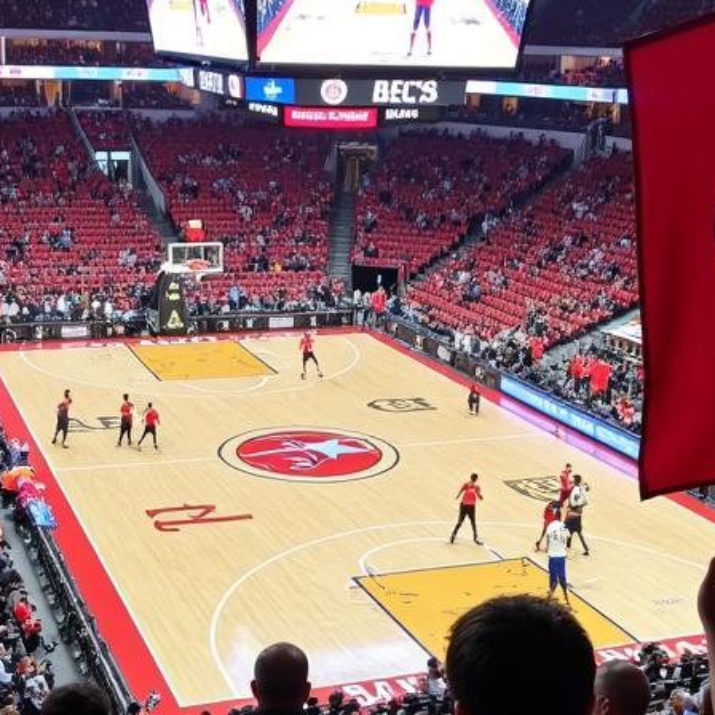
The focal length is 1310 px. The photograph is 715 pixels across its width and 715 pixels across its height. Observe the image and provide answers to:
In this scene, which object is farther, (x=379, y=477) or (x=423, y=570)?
(x=379, y=477)

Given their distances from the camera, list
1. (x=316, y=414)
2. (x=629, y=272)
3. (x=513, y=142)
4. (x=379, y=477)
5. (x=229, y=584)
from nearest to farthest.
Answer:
(x=229, y=584) → (x=379, y=477) → (x=316, y=414) → (x=629, y=272) → (x=513, y=142)

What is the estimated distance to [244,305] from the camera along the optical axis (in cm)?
3908

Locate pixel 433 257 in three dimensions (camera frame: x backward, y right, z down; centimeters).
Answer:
(-4292, 245, -323)

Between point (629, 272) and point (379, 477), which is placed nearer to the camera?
point (379, 477)

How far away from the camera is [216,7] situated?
17374mm

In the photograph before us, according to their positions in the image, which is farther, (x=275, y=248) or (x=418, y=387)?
(x=275, y=248)

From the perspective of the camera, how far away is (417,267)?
42488 mm

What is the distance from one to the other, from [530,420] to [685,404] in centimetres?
2546

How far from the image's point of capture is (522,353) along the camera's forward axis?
33120 mm

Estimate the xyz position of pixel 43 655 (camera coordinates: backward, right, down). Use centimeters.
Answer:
(-1666, -403, 382)

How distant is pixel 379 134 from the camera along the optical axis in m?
51.8

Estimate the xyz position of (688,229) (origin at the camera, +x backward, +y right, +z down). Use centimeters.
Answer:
(-497, 124, -48)

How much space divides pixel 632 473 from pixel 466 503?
617cm

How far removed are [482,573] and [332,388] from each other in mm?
12052

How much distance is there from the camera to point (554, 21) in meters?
49.1

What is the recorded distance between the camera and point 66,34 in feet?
160

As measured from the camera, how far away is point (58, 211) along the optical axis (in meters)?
43.0

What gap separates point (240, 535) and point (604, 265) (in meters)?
18.4

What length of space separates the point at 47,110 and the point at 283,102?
3493 cm

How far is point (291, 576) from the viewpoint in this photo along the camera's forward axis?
66.1 feet

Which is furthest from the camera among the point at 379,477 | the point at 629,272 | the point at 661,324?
the point at 629,272

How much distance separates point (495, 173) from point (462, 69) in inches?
1182
